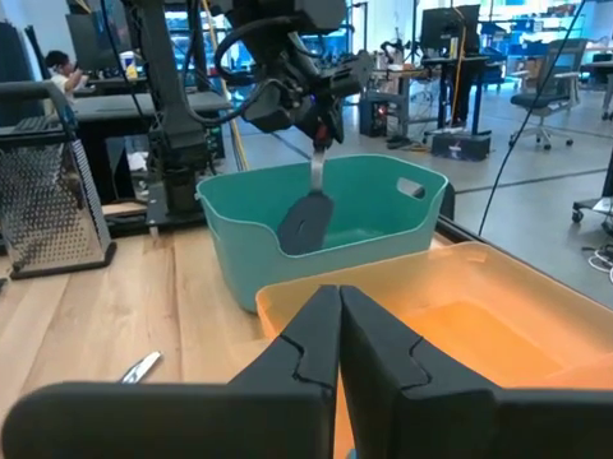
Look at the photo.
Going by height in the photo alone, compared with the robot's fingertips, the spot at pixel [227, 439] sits lower.
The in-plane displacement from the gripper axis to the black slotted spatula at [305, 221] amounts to 0.9 cm to the left and 10.8 cm down.
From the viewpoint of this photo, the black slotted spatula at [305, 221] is 50.2 cm away.
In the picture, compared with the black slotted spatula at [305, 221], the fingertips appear lower.
